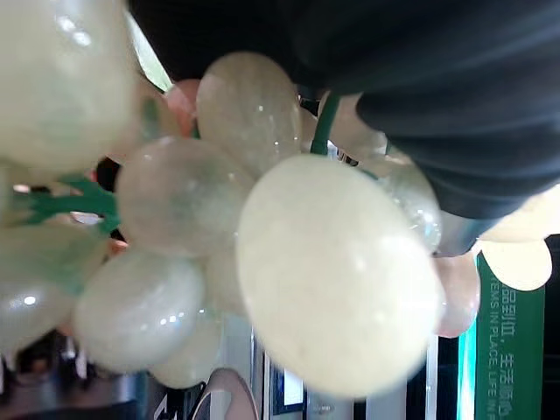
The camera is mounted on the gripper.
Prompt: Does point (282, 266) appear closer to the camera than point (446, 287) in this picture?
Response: Yes.

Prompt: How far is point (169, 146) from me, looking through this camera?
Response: 0.066 m.

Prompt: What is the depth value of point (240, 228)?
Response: 0.070 m.

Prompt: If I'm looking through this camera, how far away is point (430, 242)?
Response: 0.078 m.

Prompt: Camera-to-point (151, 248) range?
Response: 0.072 m.

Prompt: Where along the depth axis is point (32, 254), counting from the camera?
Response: 0.065 m.

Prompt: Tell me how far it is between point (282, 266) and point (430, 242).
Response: 0.047 m.

